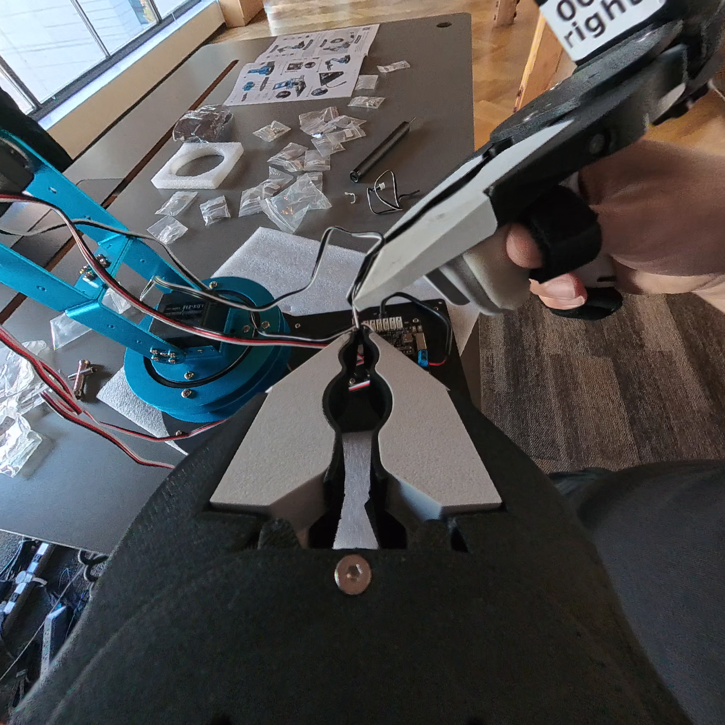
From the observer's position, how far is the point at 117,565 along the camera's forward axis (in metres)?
0.055

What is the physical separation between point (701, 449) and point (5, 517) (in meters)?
1.833

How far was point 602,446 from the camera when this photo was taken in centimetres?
119.5

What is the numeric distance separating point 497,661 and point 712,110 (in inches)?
152.38

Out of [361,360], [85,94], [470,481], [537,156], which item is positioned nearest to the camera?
[470,481]

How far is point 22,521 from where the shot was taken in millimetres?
258

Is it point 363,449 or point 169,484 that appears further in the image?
point 363,449

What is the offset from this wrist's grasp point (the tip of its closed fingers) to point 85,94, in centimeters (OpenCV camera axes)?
(-276.2, -265.8, 288.5)

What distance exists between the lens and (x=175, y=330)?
20.2 centimetres

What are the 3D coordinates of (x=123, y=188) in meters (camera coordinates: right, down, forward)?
(-0.425, -0.309, 0.541)

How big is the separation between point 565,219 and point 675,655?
217 mm

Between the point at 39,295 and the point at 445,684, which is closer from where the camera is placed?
the point at 445,684

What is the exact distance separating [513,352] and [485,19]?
475.7 cm

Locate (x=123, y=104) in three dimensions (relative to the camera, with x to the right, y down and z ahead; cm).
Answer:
(-263.7, -284.5, 335.3)

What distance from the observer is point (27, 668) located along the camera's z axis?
3.428 feet

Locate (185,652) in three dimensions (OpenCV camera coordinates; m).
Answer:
(-0.025, 0.040, 0.042)

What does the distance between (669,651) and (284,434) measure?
0.748 ft

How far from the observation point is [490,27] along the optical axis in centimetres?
351.9

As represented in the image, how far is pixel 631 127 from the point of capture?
10.0 cm

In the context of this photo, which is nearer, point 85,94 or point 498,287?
point 498,287

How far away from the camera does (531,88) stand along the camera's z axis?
224.5 cm

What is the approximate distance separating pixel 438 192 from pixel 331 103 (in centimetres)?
61.7

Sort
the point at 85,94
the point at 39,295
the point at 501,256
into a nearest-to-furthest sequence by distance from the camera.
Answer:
the point at 501,256, the point at 39,295, the point at 85,94

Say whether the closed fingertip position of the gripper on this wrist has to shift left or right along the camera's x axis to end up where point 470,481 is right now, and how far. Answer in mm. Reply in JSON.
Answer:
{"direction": "right", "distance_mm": 25}

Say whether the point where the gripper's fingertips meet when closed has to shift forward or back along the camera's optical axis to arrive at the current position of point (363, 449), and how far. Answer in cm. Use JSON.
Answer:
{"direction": "forward", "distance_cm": 9.7}

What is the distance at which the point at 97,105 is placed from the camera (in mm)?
3094

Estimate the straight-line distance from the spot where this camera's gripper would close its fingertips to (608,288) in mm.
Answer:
142
